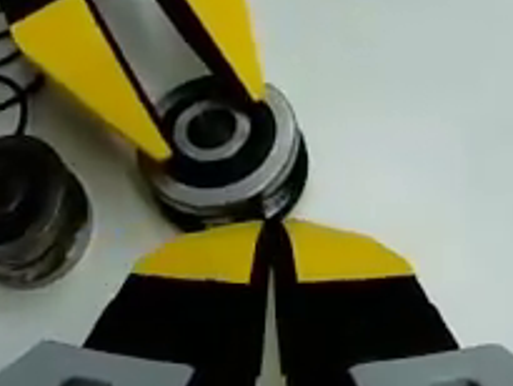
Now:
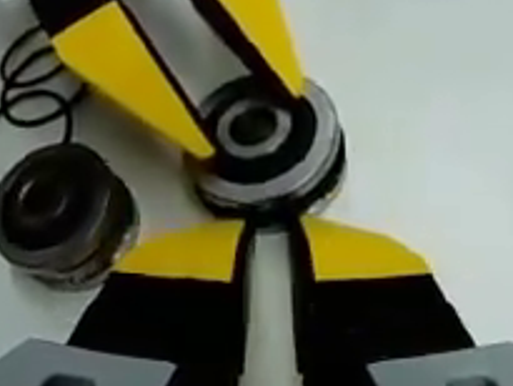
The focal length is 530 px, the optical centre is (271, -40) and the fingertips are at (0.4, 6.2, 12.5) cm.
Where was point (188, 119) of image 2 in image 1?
[146, 117]
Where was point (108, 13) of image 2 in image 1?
[70, 3]
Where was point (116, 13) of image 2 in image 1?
[78, 3]
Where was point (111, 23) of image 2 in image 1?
[72, 14]
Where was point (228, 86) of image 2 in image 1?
[188, 85]
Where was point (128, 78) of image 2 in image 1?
[87, 72]
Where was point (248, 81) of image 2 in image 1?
[209, 81]
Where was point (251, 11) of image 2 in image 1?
[216, 10]
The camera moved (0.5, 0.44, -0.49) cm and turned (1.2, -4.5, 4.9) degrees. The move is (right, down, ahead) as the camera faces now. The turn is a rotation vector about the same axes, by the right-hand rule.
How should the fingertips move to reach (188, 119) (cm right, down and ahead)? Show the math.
Same point in image 1: (146, 117)
Lens distortion: too large to triangulate
Estimated depth: about 13.2 cm
Right of the camera = (x - centre x) * depth / focal length = (188 - 271) * 13.2 / 530 = -2.1 cm
Down from the camera = (y - centre y) * depth / focal length = (119 - (-40)) * 13.2 / 530 = 4.0 cm
From the fingertips = (right, down, depth) - fingertips = (-2.1, 4.0, 13.2) - (0.4, 6.2, 12.5) = (-2.5, -2.2, 0.7) cm
If I closed now, would that point be between the fingertips? no
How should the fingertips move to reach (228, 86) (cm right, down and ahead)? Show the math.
Same point in image 1: (188, 85)
Lens distortion: too large to triangulate
Estimated depth: about 14.6 cm
Right of the camera = (x - centre x) * depth / focal length = (228 - 271) * 14.6 / 530 = -1.2 cm
Down from the camera = (y - centre y) * depth / focal length = (86 - (-40)) * 14.6 / 530 = 3.5 cm
From the fingertips = (right, down, depth) - fingertips = (-1.2, 3.5, 14.6) - (0.4, 6.2, 12.5) = (-1.6, -2.7, 2.1) cm
If I closed now, would that point be between the fingertips? no
